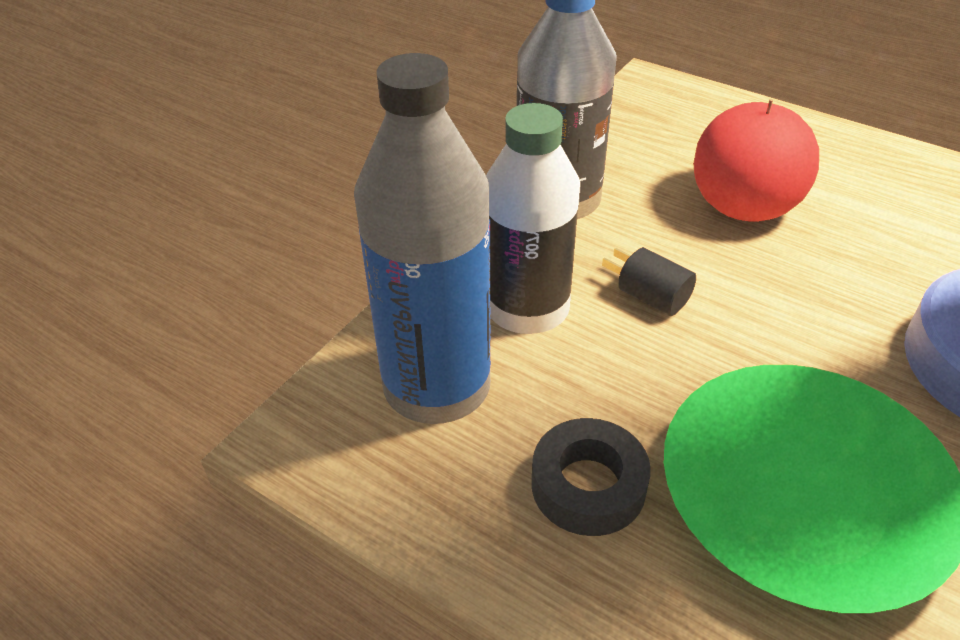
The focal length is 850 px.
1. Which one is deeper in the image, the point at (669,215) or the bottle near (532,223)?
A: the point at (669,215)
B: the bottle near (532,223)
A
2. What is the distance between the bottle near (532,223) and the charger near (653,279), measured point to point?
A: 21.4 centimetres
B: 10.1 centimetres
B
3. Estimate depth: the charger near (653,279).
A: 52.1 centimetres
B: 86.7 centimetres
A
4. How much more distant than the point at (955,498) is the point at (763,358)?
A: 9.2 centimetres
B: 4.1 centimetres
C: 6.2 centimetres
A
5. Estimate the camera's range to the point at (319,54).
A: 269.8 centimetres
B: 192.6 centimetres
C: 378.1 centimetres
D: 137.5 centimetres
A
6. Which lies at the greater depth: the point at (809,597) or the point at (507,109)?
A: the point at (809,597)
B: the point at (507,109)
B
